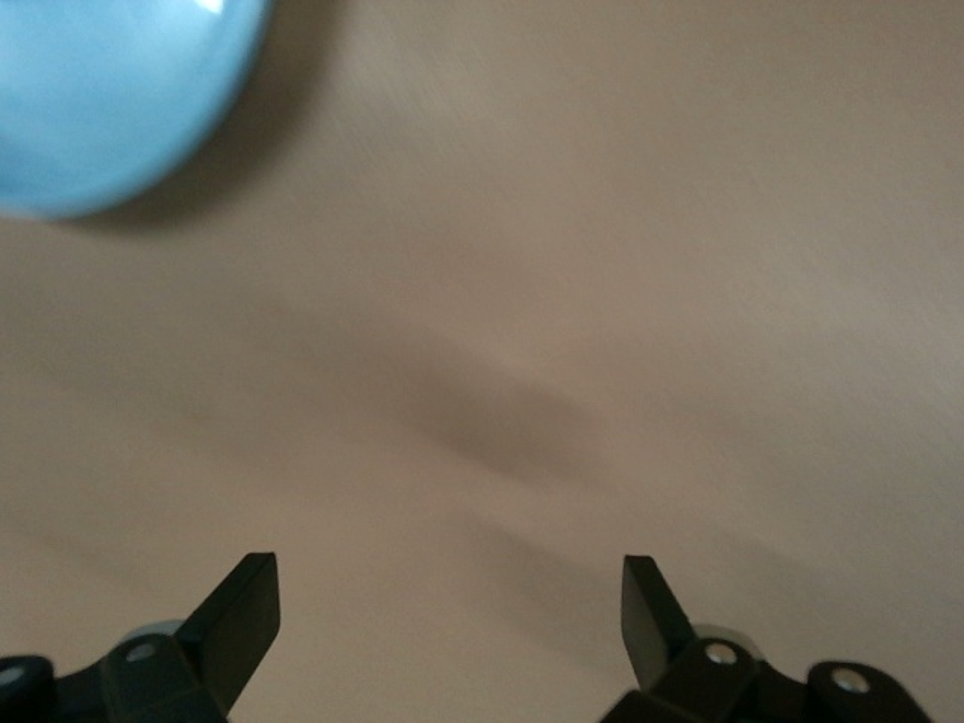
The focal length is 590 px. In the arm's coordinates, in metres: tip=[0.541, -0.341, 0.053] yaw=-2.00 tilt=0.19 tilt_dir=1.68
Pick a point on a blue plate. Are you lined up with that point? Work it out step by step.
Blue plate: at (115, 86)
Where the gripper would land: (485, 502)
Gap right in the image ≈ -0.129 m
Gap up in the image ≈ 0.153 m
Image right, in the arm's axes = (cos(yaw), sin(yaw)) = (cos(-2.00), sin(-2.00)) = (-0.416, -0.909)
Image up, in the arm's axes = (-sin(yaw), cos(yaw)) = (0.909, -0.416)
Move = gap right × image right + gap up × image up = -0.129 × (-0.416, -0.909) + 0.153 × (0.909, -0.416) = (0.193, 0.054) m
Target = tip + move = (0.541, -0.341) + (0.193, 0.054) = (0.734, -0.287) m
Distance to move = √(0.193² + 0.054²) = 0.200 m
Lined up (within 0.02 m)? 0.200 ≥ 0.02, so no
